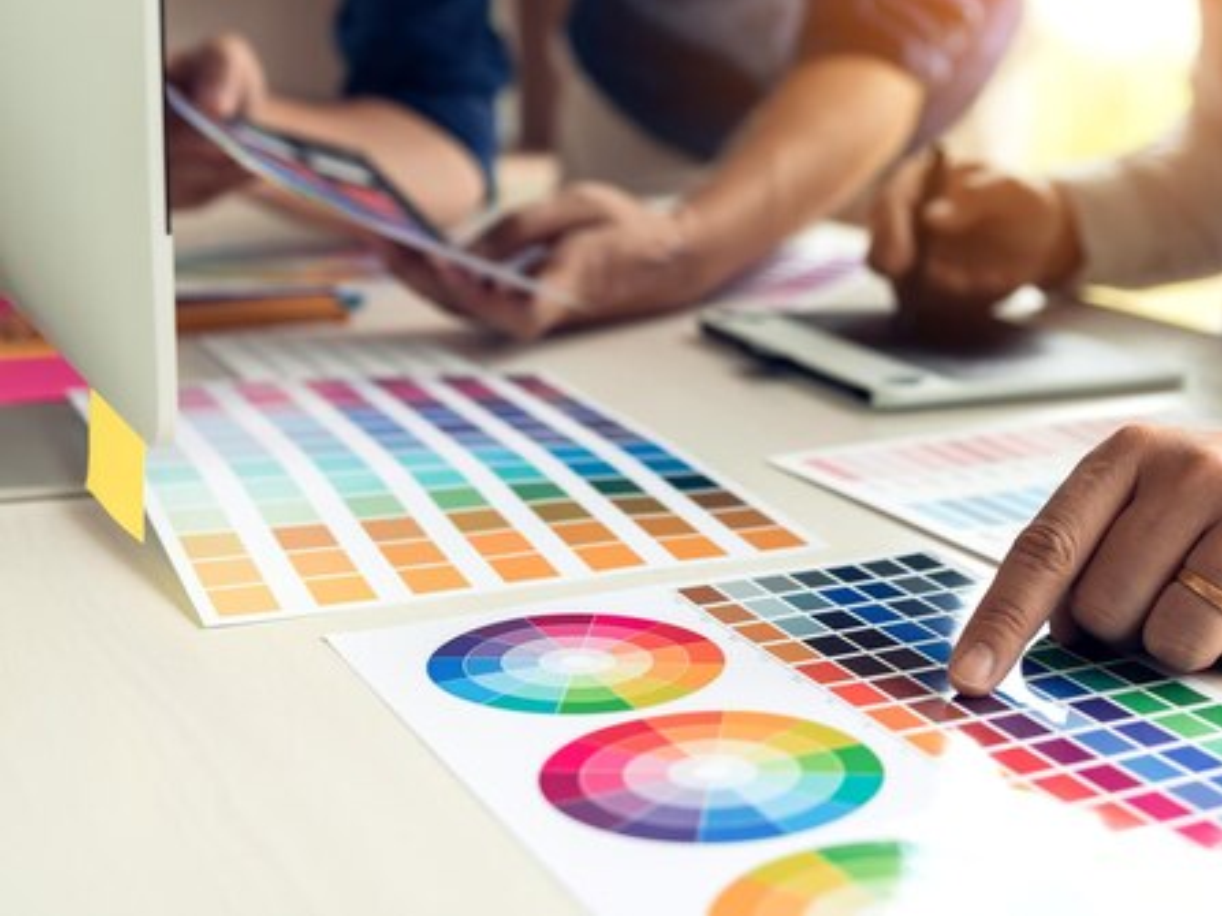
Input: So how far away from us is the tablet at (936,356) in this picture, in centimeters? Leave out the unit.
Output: 138
